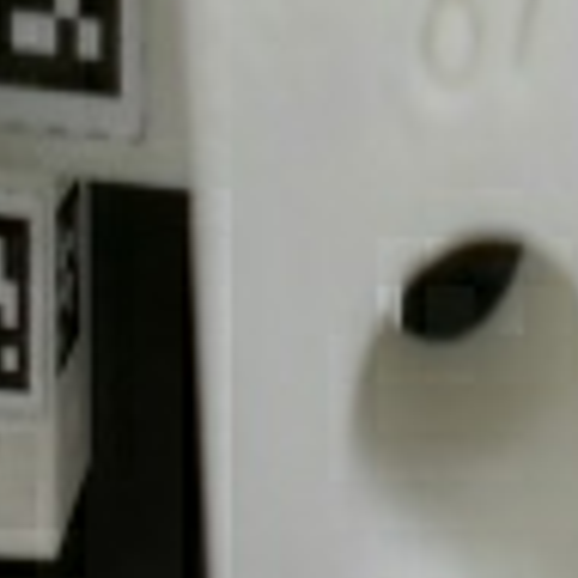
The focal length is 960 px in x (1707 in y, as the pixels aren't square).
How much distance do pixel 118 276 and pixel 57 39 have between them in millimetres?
109

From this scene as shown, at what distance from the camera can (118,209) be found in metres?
0.218

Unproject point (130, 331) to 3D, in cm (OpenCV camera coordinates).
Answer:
(-3.5, 0.5, 22.2)

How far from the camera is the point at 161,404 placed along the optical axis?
0.224m

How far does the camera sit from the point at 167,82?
0.372 feet

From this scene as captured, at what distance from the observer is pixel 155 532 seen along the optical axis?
0.748 feet

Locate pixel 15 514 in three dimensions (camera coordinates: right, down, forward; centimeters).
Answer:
(-5.3, 2.5, 19.6)

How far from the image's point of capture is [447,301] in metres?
0.212

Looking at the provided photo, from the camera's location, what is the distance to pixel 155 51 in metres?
0.113

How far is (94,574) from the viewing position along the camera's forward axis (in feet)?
0.757

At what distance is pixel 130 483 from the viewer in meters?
0.227

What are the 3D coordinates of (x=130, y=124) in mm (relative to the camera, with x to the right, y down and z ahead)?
(-18, -11, 114)

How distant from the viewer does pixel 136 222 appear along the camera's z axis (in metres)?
0.218
